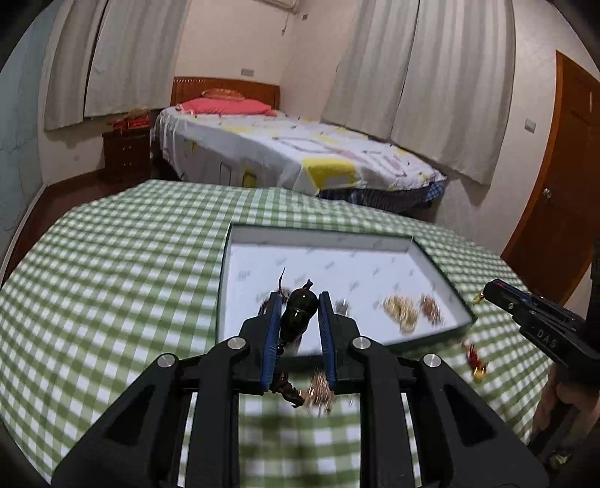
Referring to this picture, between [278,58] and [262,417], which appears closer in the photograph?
[262,417]

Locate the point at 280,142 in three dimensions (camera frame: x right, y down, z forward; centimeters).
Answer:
(-6.6, -34.0, 74.0)

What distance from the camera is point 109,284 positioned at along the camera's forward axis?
0.723 ft

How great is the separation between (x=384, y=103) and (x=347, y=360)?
2035 mm

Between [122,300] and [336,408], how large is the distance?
262 millimetres

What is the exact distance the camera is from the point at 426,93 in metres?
1.31

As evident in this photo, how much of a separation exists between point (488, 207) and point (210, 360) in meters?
1.91

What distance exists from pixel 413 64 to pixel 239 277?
2044 mm

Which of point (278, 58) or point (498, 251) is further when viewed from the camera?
point (278, 58)

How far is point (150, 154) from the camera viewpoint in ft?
6.04

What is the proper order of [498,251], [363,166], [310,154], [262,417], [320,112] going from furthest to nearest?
[320,112] → [498,251] → [363,166] → [310,154] → [262,417]

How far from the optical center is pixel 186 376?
0.07 metres

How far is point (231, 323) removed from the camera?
0.749ft

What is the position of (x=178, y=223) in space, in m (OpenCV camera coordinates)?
(-0.213, -0.033, 0.365)

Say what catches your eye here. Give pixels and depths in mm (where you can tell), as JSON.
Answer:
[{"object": "checked cloth", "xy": [113, 282], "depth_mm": 225}, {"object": "green box", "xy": [443, 334], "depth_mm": 224}, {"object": "glossy dark gourd pendant", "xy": [298, 312], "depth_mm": 117}, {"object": "blurred gold chain", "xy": [319, 390]}, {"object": "small red-and-gold ornament", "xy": [474, 360], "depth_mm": 208}]

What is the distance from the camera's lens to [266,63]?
2.21 metres

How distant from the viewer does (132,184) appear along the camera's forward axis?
1588 mm

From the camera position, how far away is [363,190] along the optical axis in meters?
0.79
